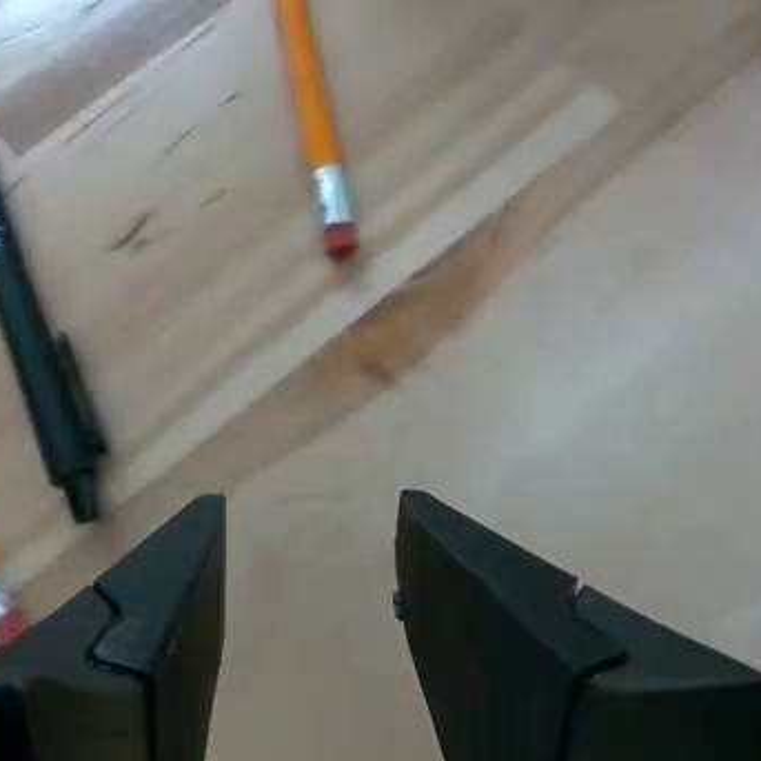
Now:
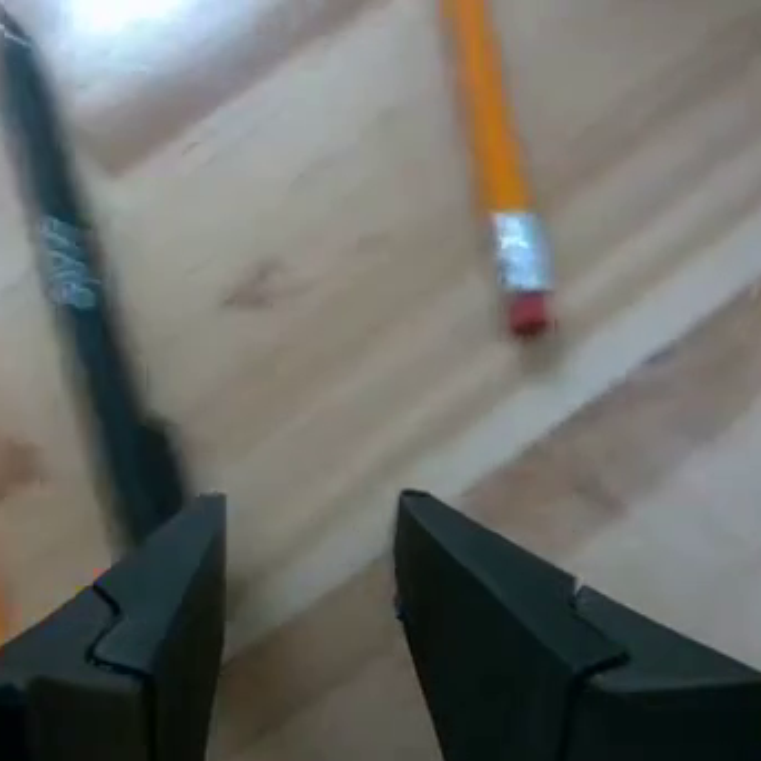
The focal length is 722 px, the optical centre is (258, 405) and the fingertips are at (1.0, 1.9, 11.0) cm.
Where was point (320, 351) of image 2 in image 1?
[183, 279]
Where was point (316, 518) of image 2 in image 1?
[175, 406]
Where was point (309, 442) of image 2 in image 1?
[173, 348]
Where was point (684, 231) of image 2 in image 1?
[446, 177]
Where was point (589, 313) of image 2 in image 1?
[379, 239]
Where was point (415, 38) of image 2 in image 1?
[257, 34]
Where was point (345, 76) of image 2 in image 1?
[202, 67]
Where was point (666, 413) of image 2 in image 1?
[426, 312]
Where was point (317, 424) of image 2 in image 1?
[180, 334]
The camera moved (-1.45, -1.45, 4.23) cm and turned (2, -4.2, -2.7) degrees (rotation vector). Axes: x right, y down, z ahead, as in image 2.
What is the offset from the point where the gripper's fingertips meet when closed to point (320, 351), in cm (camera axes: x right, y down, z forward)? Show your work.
Same point in image 1: (183, 279)
Lens distortion: small
Without the rotation = (183, 279) rotated by (-2, 4.2, 2.7) degrees = (242, 303)
Parallax in x = 242 − 320 = -78 px
Pixels from centre = 242 − 258 = -16 px
Depth = (focal length × move right − pixels from centre × move ahead) ÷ parallax = (722 × (-1.45) − (-16) × 4.23) ÷ (-78) = (-1046.9 − (-67.68)) ÷ (-78) = -979.22 ÷ (-78) = 12.6 cm
Right of the camera = (x − centre x) × depth ÷ focal length = (320 − 258) × 12.6 ÷ 722 = 1.1 cm
Down from the camera = (y − centre y) × depth ÷ focal length = (351 − 405) × 12.6 ÷ 722 = -0.9 cm
From the fingertips = (right, down, depth) − fingertips = (1.1, -0.9, 12.6) − (1.0, 1.9, 11.0) = (0.1, -2.8, 1.6) cm
If I closed now, would that point be between the fingertips? no
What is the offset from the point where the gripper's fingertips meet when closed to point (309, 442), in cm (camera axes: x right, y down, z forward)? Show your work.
Same point in image 1: (173, 348)
Lens distortion: small
Without the rotation = (173, 348) rotated by (-2, 4.2, 2.7) degrees = (229, 371)
Parallax in x = 229 − 309 = -80 px
Pixels from centre = 229 − 258 = -29 px
Depth = (focal length × move right − pixels from centre × move ahead) ÷ parallax = (722 × (-1.45) − (-29) × 4.23) ÷ (-80) = (-1046.9 − (-122.67)) ÷ (-80) = -924.23 ÷ (-80) = 11.6 cm
Right of the camera = (x − centre x) × depth ÷ focal length = (309 − 258) × 11.6 ÷ 722 = 0.8 cm
Down from the camera = (y − centre y) × depth ÷ focal length = (442 − 405) × 11.6 ÷ 722 = 0.6 cm
From the fingertips = (right, down, depth) − fingertips = (0.8, 0.6, 11.6) − (1.0, 1.9, 11.0) = (-0.2, -1.3, 0.6) cm
If I closed now, would that point be between the fingertips? maybe
